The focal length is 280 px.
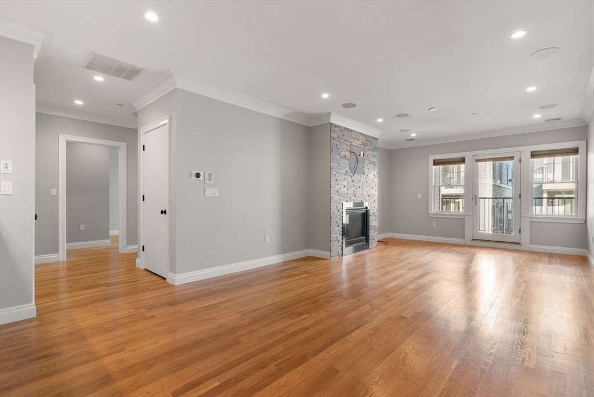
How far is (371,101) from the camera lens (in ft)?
15.2

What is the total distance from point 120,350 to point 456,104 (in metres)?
5.53

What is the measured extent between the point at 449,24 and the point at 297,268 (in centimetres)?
372

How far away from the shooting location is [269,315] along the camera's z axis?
2.74 m

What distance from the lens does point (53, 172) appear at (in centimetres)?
509

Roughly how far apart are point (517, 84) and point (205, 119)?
440 centimetres

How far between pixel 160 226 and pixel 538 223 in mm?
7584

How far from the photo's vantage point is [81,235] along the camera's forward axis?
6535 mm

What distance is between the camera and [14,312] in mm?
2621

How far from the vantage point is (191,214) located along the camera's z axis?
3867 mm

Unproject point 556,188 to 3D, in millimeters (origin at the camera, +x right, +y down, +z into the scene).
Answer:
(5546, -211, 6035)

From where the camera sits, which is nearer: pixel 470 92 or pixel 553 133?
pixel 470 92

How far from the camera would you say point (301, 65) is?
3383 mm

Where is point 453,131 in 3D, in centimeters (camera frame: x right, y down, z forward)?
(375, -160, 677)

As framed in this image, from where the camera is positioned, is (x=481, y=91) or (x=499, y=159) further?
(x=499, y=159)

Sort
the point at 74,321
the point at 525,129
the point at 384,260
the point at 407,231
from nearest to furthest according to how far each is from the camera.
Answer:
the point at 74,321, the point at 384,260, the point at 525,129, the point at 407,231

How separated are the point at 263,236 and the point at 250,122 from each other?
1.92 metres

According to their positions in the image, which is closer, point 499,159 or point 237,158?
point 237,158

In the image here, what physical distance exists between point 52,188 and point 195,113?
3.38 m

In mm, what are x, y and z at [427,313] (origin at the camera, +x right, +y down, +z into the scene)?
(1292, 1140, 2797)

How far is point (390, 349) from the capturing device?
83.5 inches

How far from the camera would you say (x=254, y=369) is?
1.86 meters

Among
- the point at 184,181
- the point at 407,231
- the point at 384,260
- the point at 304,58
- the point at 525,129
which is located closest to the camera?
the point at 304,58
